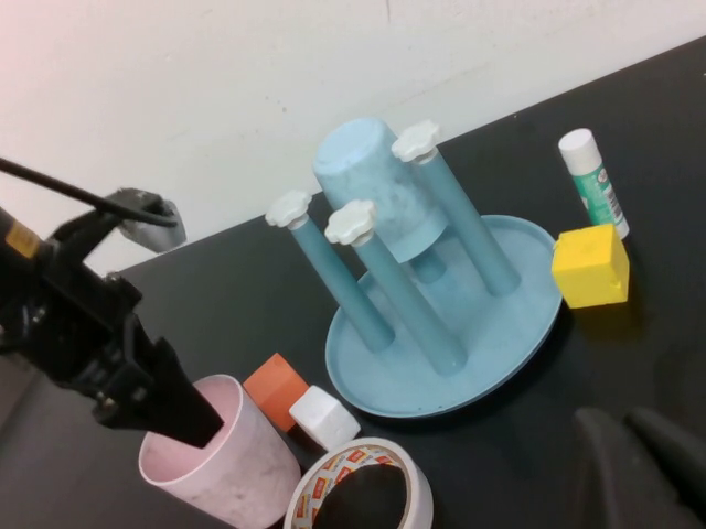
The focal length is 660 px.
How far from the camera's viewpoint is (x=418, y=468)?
35.2cm

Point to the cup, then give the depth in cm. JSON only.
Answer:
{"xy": [381, 187], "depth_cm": 38.3}

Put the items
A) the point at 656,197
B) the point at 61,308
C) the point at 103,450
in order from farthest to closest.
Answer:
the point at 103,450, the point at 656,197, the point at 61,308

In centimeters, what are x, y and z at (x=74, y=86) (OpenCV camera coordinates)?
(-27.1, -18.8, 67.6)

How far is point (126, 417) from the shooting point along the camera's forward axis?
1.122 ft

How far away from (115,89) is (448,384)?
18.48 inches

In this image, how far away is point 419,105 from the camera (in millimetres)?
607

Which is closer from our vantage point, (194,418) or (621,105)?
(194,418)

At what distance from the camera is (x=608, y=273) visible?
1.210 ft

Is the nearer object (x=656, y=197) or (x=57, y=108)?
(x=656, y=197)

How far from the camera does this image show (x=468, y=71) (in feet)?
1.871

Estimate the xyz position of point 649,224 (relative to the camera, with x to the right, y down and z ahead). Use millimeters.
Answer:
(185, -30, 408)

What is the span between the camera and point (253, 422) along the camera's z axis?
0.380 meters

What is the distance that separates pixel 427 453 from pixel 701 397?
5.62 inches

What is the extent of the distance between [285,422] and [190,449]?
0.072m

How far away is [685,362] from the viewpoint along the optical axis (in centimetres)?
33.6

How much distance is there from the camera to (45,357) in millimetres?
312

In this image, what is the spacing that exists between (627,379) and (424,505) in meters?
0.123
